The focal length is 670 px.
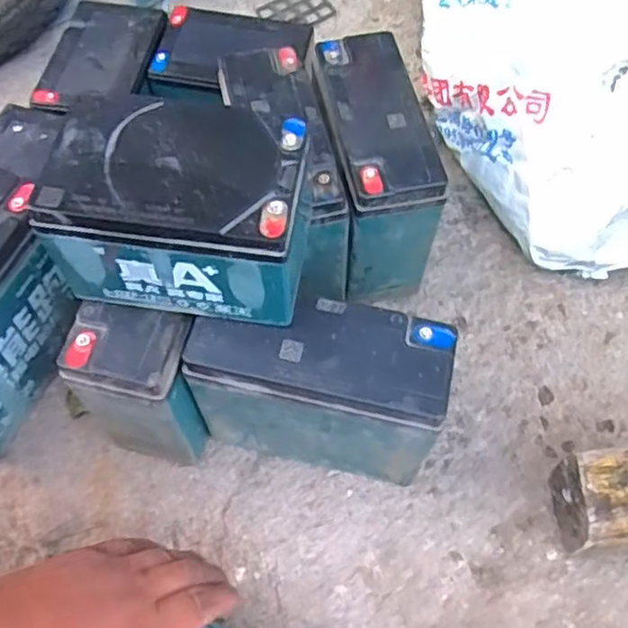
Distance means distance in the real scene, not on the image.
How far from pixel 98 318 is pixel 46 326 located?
137 millimetres

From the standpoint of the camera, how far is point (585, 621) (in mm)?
527

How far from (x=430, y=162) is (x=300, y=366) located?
201 millimetres

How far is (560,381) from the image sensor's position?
62.1 centimetres

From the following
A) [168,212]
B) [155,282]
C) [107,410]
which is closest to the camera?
[168,212]

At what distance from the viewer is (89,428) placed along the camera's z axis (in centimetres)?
58.7

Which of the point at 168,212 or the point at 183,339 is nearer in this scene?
the point at 168,212

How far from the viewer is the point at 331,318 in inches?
17.88

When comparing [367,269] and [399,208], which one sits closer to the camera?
[399,208]

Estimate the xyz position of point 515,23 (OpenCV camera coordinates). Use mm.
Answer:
(181, -260, 600)

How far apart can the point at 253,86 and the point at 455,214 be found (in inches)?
10.51

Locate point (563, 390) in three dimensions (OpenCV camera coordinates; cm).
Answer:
(23.0, 7.1, 61.7)

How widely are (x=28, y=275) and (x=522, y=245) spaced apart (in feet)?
1.447

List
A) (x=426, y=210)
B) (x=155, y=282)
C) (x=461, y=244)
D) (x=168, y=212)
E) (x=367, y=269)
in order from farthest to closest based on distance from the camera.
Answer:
(x=461, y=244)
(x=367, y=269)
(x=426, y=210)
(x=155, y=282)
(x=168, y=212)

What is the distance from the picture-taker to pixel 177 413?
478 mm

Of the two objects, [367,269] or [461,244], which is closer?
[367,269]

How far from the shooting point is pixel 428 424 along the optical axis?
427mm

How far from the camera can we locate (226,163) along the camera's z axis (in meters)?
0.391

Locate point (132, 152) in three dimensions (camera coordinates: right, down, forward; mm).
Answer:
(-108, -96, 399)

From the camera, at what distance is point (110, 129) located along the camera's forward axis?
0.402 m

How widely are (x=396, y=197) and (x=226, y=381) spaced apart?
0.195 m

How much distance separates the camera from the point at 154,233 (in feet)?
1.238

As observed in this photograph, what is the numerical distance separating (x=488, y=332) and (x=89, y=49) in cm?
48.7
